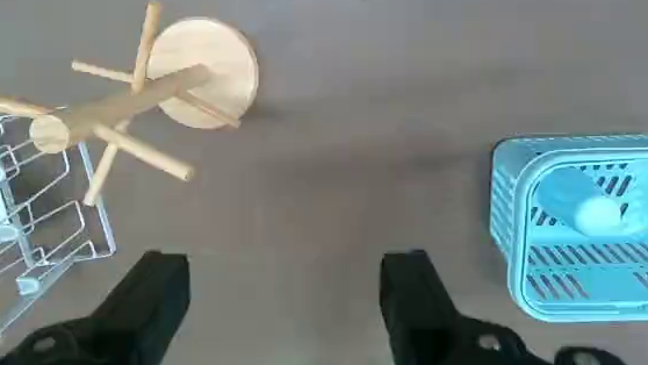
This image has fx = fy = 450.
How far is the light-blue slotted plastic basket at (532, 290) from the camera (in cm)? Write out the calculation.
True size ≈ 23.2 cm
Edges: (587, 136), (587, 322)
Size in pixels = 322 - 136 = 186 px
Depth = focal length × true size / size in pixels = 450 × 23.2 / 186 = 56.1 cm
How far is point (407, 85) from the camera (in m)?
0.606
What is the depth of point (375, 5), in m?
0.583
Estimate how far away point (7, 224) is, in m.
0.528
